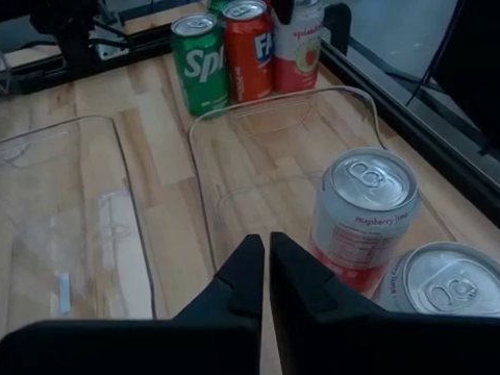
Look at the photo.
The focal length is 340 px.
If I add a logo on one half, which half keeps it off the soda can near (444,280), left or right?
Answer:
left
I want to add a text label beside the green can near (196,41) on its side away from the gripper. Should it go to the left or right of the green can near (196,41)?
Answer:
left
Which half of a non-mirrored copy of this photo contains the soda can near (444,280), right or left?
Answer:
right
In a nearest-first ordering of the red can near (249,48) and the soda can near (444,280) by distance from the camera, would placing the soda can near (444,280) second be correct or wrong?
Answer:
wrong
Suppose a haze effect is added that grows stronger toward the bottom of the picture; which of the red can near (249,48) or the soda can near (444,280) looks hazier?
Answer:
the soda can
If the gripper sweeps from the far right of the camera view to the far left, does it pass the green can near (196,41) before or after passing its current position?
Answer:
after
